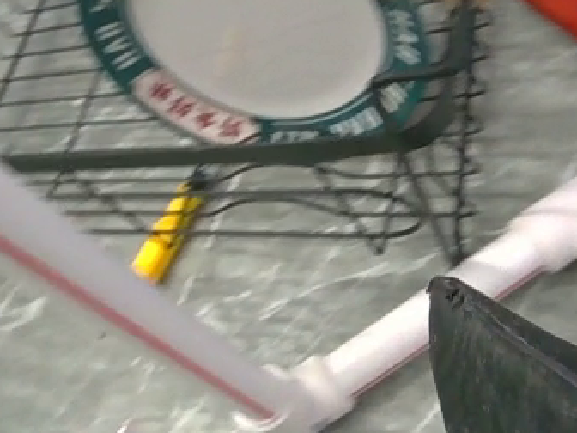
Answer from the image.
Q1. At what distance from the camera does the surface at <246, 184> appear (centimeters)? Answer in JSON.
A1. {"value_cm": 49.5}

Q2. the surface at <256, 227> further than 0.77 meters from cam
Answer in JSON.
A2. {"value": false}

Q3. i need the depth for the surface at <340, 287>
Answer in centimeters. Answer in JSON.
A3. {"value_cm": 43.6}

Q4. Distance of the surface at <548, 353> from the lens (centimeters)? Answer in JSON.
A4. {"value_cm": 10.3}

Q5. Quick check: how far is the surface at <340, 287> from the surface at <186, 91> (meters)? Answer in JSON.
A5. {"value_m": 0.159}

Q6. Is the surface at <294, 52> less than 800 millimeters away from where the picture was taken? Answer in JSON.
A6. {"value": true}

